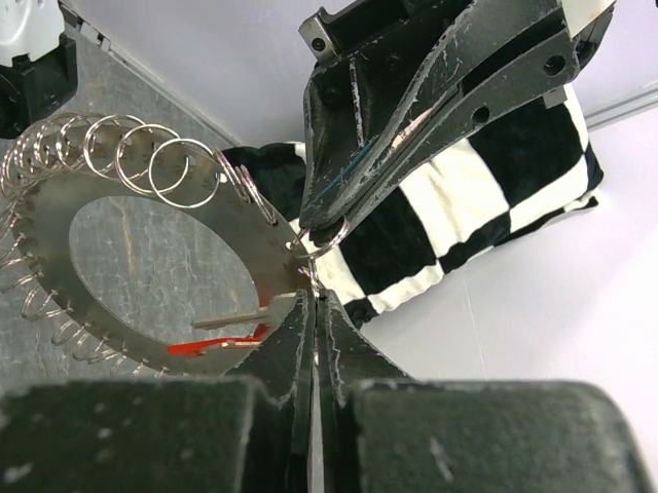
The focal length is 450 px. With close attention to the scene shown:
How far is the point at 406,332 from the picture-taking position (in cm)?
90.6

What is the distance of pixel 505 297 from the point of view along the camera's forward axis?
2.718ft

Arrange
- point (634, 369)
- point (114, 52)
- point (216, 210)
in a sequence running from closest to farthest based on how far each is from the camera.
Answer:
point (216, 210), point (114, 52), point (634, 369)

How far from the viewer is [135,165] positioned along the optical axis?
150 mm

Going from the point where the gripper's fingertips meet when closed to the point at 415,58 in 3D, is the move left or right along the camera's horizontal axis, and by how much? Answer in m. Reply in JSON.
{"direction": "right", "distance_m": 0.039}

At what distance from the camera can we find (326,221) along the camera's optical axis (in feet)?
0.509

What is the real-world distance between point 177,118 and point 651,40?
757 millimetres

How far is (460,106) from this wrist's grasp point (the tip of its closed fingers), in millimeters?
91

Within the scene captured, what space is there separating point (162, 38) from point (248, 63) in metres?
0.131

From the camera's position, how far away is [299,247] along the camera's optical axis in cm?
15.3

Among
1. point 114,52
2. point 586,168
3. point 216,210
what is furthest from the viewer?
point 586,168

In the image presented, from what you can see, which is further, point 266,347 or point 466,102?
point 466,102

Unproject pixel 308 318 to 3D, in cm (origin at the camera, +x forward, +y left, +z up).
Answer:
(11.3, 0.5, -1.8)

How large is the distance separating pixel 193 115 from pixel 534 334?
0.687 m

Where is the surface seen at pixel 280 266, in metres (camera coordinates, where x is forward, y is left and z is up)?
(0.160, 0.018, -0.007)

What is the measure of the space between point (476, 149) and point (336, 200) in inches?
22.87

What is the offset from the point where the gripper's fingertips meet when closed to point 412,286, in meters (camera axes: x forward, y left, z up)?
(0.595, -0.144, -0.049)

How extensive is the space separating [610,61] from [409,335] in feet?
1.960

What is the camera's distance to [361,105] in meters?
0.175

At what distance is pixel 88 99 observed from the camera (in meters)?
0.532

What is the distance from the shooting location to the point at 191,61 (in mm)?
694

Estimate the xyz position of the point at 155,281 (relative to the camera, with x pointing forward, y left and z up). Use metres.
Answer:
(0.531, 0.209, -0.043)

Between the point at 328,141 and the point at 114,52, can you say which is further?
the point at 114,52

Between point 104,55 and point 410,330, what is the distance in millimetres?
704

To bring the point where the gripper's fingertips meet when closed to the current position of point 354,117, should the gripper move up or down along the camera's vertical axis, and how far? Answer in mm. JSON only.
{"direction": "up", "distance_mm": 70}

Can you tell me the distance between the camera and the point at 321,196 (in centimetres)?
15.8

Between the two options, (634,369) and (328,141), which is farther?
(634,369)
